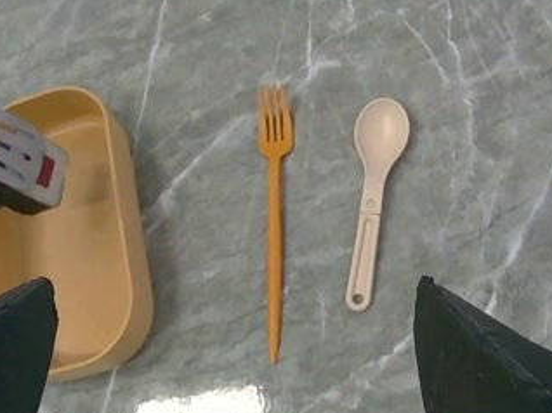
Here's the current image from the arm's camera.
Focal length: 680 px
The camera's distance to point (108, 125) comes out to 17.2 in.
A string stretched from point (309, 195) to point (467, 59) would measure 5.3 in.
In this image, the depth of point (58, 295) is roughly 17.6 in.
Along the camera's viewing axis, point (332, 269) is 16.4 in out.
Point (257, 252) appears at a camera distance of 17.0 in.
A straight line from point (334, 387) to point (108, 125) would be 8.4 in long.
The picture puts point (334, 387) at a depth of 15.5 in.
